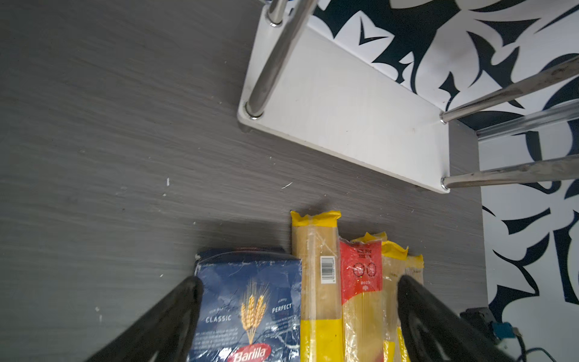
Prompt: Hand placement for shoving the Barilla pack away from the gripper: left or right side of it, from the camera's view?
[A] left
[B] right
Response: B

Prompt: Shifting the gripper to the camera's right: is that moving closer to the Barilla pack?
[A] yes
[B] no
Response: B

